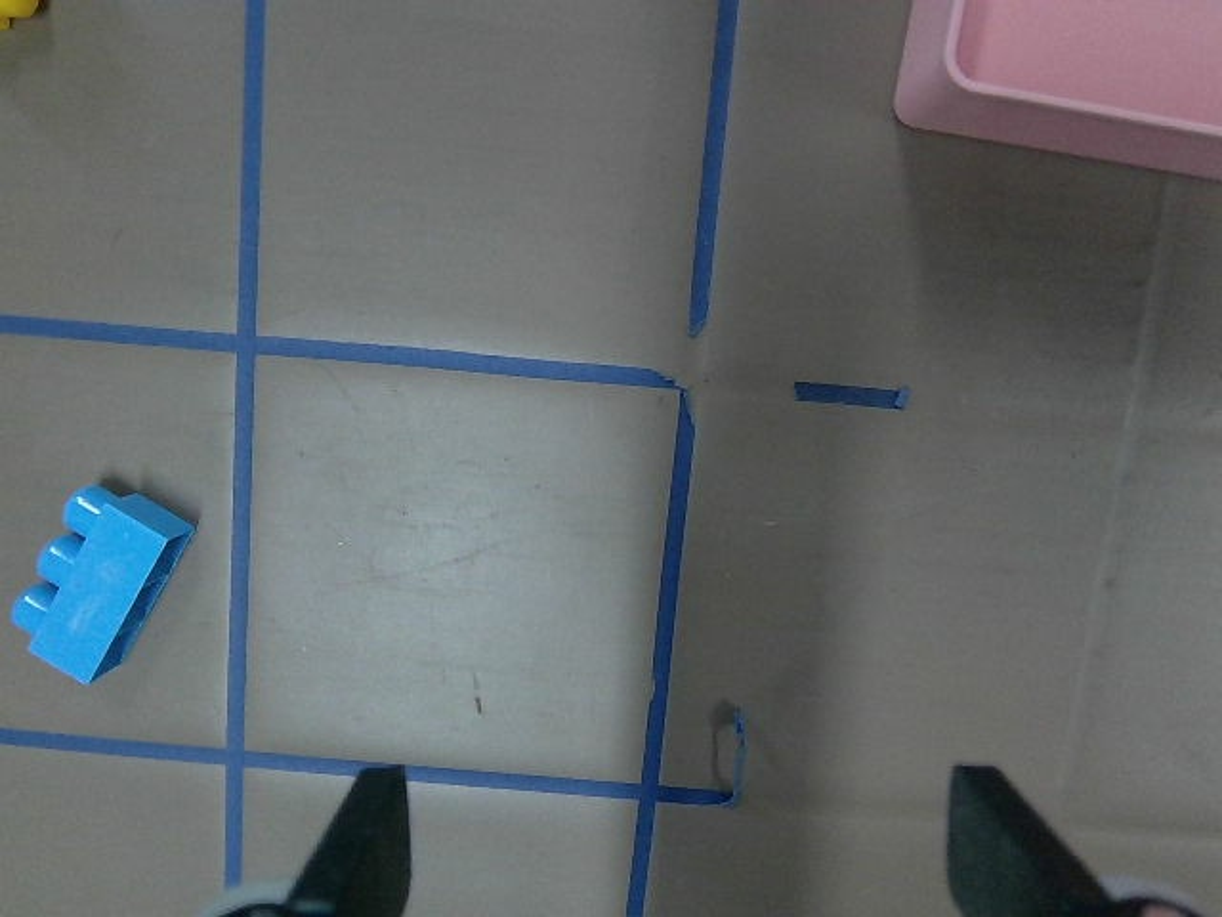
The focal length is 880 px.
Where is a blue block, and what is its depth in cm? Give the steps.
Location: (102, 581)
Opposite edges: (50, 665), (142, 495)
Apparent span = sqrt((142 - 50)^2 + (665 - 495)^2) = 193 px
Physical span: about 10.4 cm
Distance from the camera = focal length * physical span / apparent span = 880 * 10.4 / 193 = 47.4 cm
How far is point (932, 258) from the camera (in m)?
0.466
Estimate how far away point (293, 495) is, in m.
0.490
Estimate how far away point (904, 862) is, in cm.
52.2
